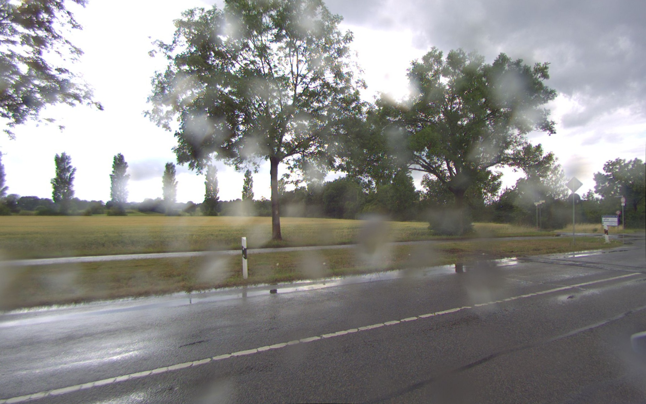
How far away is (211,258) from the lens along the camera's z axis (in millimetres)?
10428

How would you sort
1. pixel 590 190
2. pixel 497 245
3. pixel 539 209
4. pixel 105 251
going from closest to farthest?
pixel 105 251 → pixel 497 245 → pixel 539 209 → pixel 590 190

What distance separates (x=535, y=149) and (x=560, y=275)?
61.5 ft

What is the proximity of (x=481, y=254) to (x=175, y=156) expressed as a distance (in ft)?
40.7

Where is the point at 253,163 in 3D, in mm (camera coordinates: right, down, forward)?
(-4602, -2509, 21284)

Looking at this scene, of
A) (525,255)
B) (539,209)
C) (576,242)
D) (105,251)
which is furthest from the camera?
(539,209)

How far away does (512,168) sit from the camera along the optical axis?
91.0 ft

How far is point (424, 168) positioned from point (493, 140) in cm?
571

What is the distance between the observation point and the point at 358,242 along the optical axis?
16548 mm

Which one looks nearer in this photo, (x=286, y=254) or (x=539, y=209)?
(x=286, y=254)

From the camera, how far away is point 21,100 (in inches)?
343

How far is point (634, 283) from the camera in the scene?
6.80m

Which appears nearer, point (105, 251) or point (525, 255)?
point (525, 255)

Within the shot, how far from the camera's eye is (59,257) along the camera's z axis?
10.9 metres

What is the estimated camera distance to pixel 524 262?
975 centimetres

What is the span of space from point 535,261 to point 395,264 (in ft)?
14.5

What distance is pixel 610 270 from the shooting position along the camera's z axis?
8.36 m

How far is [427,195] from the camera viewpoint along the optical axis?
78.5 m

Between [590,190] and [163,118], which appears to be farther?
[590,190]

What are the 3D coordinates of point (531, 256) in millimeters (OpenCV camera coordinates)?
(7010, 1690, 11284)

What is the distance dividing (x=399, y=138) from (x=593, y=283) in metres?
16.2

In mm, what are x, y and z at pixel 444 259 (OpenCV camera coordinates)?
(3710, 1647, 10303)

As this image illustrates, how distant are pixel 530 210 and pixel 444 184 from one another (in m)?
43.8
